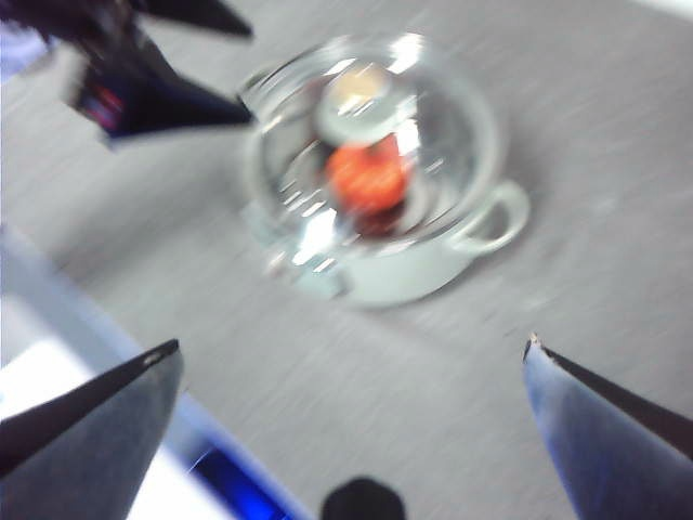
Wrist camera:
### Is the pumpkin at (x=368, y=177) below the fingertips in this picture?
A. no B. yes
A. no

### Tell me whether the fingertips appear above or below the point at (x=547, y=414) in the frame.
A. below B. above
B. above

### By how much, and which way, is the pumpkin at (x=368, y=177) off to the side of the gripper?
Right 1.4 cm.

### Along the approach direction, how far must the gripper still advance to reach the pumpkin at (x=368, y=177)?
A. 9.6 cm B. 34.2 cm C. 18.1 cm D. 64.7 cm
B. 34.2 cm

